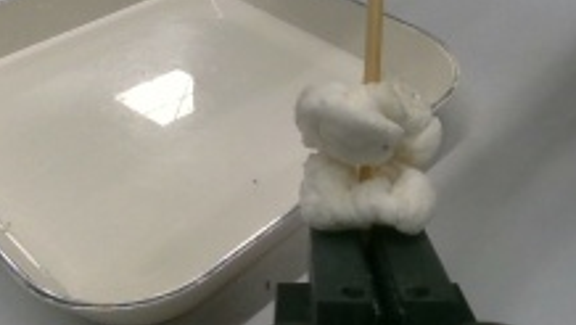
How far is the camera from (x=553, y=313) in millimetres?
139

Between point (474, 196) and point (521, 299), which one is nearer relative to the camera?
point (521, 299)

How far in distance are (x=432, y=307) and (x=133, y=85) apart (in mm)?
160

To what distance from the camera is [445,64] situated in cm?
19.3

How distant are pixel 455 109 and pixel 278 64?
0.066 m

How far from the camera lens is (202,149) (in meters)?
0.181

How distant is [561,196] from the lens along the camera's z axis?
17.0 centimetres

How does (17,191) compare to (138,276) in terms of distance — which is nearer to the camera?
(138,276)

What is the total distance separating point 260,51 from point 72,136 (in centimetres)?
7.8

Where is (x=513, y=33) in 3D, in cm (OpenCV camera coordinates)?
(9.5, -5.4, 24.4)

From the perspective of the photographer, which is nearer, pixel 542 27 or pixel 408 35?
pixel 408 35

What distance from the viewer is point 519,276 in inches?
5.81

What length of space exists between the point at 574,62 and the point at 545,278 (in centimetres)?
11.5

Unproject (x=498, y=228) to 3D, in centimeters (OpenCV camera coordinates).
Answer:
(6.0, 1.9, 16.0)

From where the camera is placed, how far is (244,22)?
24.2 cm

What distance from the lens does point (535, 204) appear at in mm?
168

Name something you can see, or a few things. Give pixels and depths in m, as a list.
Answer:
- tray (3, 48): 0.218 m

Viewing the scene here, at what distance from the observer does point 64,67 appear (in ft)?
0.706
